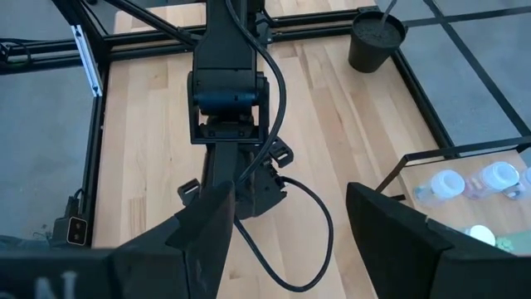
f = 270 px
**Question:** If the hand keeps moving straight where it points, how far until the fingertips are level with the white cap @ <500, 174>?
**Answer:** about 8.0 in

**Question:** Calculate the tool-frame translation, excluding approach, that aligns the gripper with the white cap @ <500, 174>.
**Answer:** 11.2 in right, 3.6 in down

